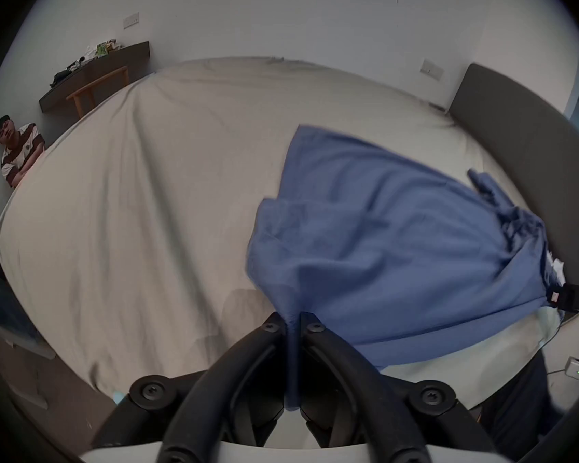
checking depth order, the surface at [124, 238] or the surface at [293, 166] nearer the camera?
The surface at [124, 238]

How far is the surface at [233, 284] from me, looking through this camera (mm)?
159mm

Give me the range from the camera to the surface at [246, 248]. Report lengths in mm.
180mm

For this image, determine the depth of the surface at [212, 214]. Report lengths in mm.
198mm

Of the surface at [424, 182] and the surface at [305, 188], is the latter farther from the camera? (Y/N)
N

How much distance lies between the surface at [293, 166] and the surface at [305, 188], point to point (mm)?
44mm

